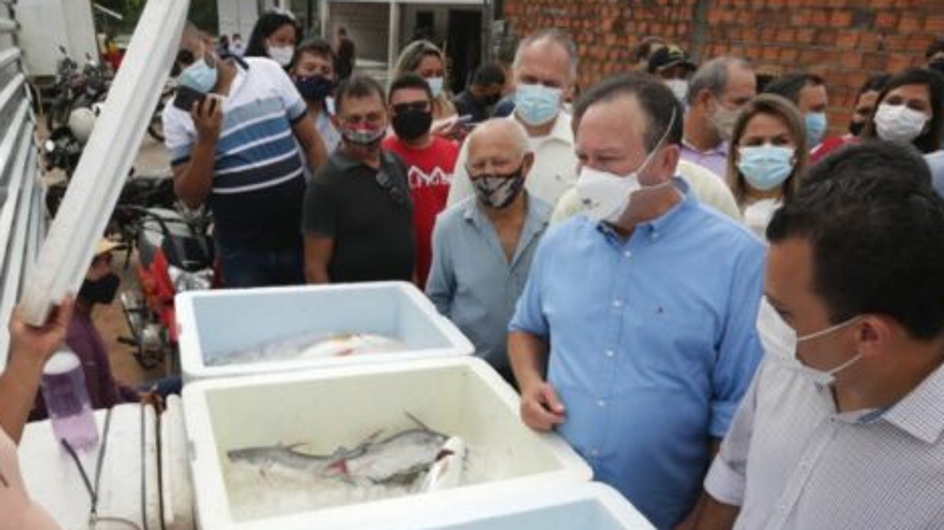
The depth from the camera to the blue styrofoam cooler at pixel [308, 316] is 1.9 metres.
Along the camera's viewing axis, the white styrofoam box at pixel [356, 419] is 1.6 metres out.
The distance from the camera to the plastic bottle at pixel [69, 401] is 1.4 metres.
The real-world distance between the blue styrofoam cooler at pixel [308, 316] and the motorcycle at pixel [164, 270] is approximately 1.5 metres.
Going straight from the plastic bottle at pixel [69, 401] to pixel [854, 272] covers 1.2 metres.
